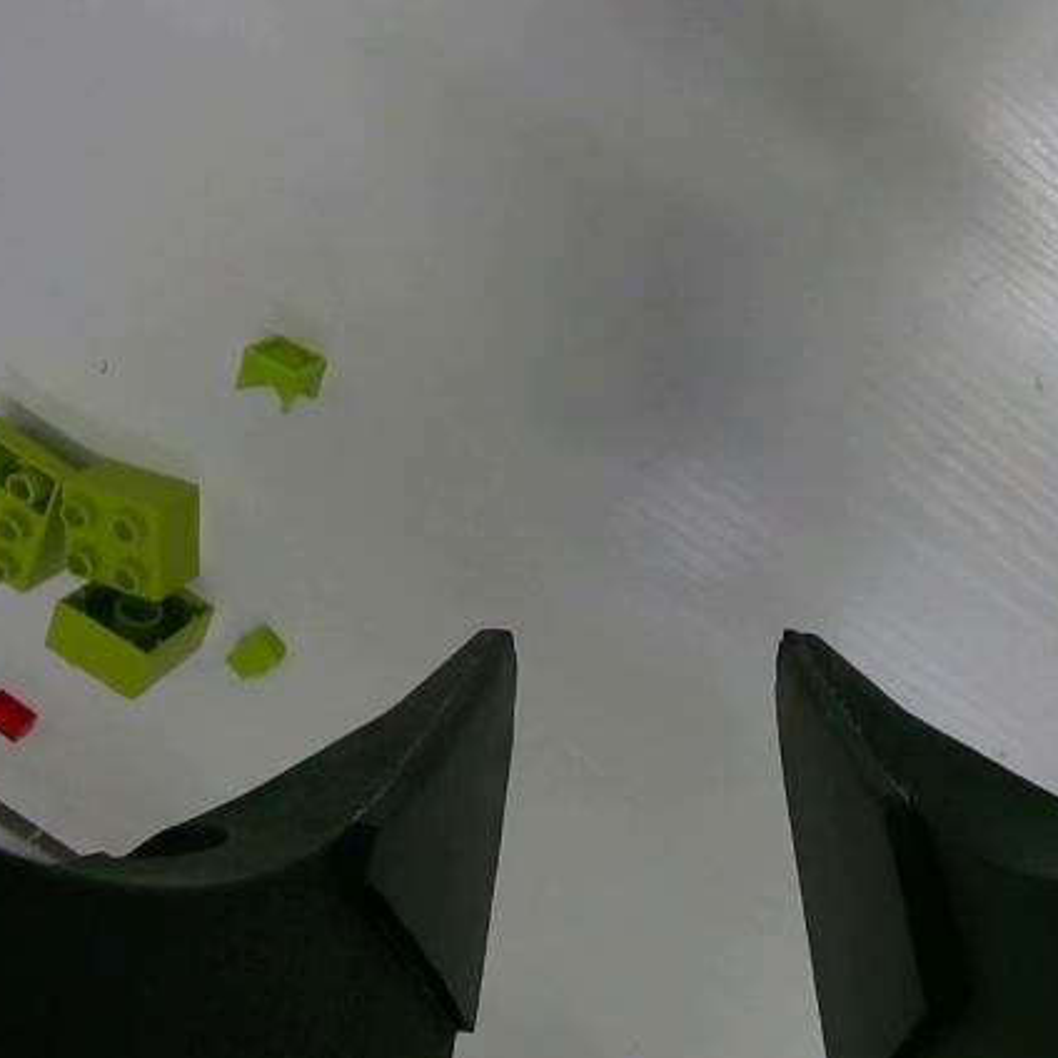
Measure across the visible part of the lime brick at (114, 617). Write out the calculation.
Actual span ≈ 3.7 cm
Opposite edges: (73, 592), (183, 660)
Apparent span = √((183 - 73)² + (660 - 592)²) = 129 px
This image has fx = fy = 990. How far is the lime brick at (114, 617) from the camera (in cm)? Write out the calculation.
Depth = focal length × actual span / apparent span = 990 × 3.7 / 129 = 28.4 cm
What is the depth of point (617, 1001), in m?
0.34
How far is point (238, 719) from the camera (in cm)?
32.4
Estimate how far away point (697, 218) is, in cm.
23.2
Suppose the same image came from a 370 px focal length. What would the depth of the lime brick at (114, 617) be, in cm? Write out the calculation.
Depth = focal length × actual span / apparent span = 370 × 3.7 / 129 = 10.6 cm
